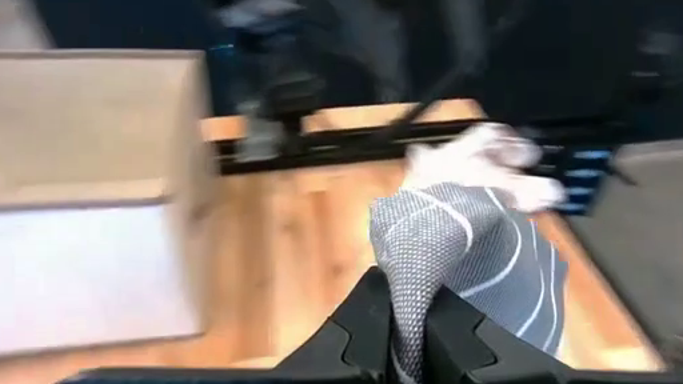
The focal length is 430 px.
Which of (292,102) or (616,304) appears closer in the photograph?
(616,304)

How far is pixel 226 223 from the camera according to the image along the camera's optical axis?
0.617m

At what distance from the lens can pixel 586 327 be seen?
18.64 inches

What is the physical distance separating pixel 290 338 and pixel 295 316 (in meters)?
0.028

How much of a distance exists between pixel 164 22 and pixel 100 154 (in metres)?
0.769

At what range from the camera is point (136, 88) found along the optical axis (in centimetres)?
57.8

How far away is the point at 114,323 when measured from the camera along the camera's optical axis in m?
0.439

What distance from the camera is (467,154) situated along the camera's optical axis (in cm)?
67.2

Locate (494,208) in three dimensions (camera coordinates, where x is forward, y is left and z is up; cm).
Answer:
(9.9, -3.6, -0.4)

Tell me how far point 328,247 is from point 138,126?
0.313 metres

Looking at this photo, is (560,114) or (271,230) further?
(560,114)

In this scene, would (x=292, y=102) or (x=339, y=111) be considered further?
(x=339, y=111)

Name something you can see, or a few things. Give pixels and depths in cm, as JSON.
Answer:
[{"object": "grey checked towel", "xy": [464, 263], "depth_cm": 9.2}]

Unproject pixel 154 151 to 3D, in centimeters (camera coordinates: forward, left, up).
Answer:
(63.7, 27.1, 5.8)

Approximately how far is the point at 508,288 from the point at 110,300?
411mm

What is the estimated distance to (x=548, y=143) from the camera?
0.761 meters

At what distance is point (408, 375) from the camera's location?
0.078 metres

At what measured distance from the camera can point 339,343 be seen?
0.063 metres
